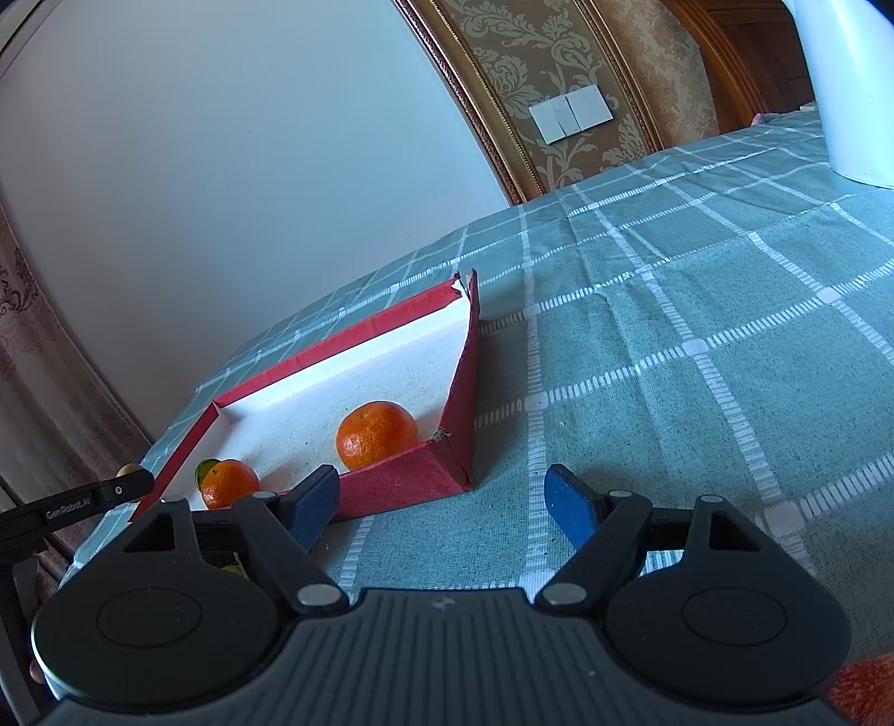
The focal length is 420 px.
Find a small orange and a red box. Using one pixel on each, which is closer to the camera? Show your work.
Small orange: at (380, 429), depth: about 21.1 cm
Red box: at (414, 354), depth: about 33.4 cm
Depths: 21.1 < 33.4
Closer: small orange
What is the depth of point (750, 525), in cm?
6.8
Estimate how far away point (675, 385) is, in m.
0.172
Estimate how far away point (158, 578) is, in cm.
5.1
